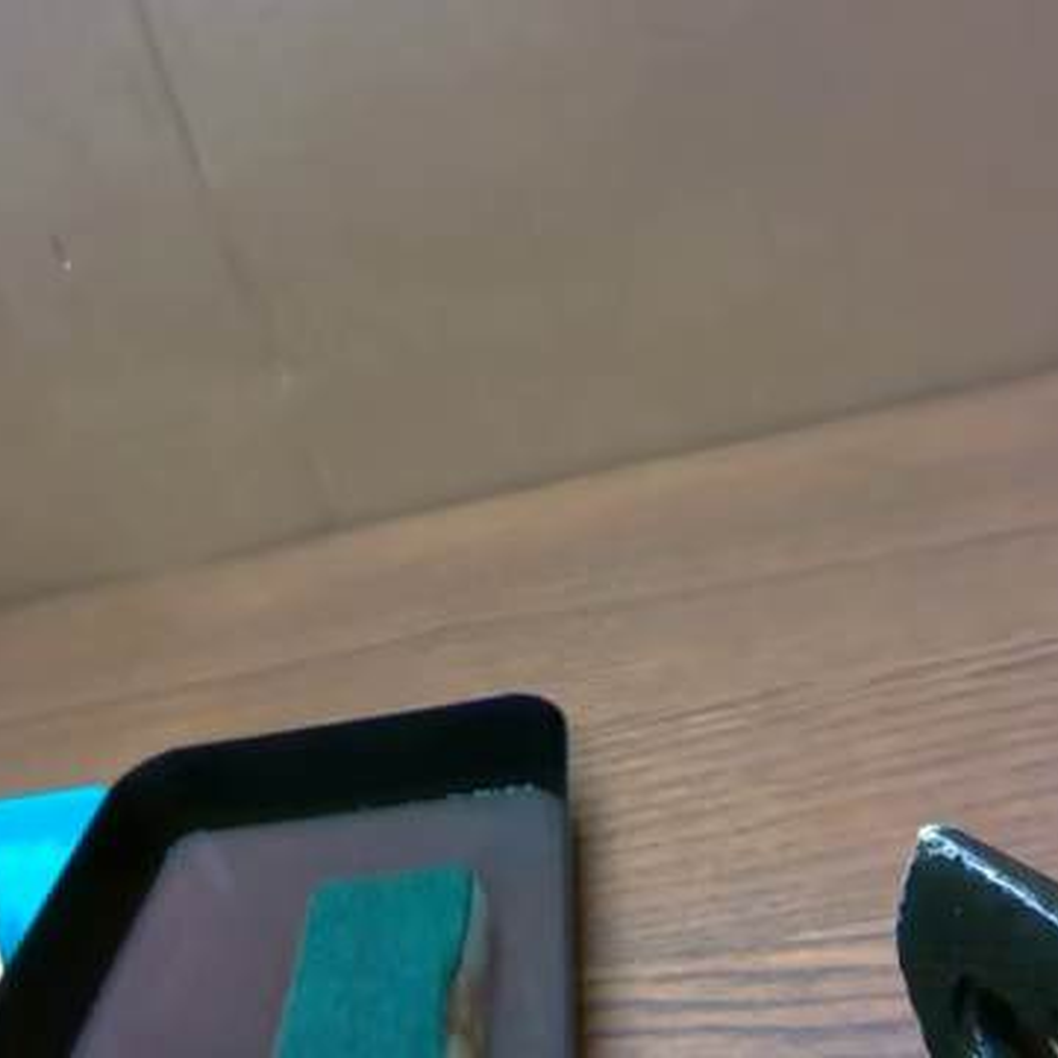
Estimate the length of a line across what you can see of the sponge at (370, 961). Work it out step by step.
Physical size ~ 5.5 cm
Edge pixels: (295, 961), (471, 961)
Apparent size = 471 - 295 = 176 px
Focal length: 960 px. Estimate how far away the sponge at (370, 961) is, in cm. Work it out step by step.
Depth = focal length * physical size / apparent size = 960 * 5.5 / 176 = 30.0 cm
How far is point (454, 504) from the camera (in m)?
0.65
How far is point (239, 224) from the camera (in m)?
0.57
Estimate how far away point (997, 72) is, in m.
0.50
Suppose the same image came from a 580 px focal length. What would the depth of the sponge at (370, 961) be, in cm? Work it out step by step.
Depth = focal length * physical size / apparent size = 580 * 5.5 / 176 = 18.1 cm
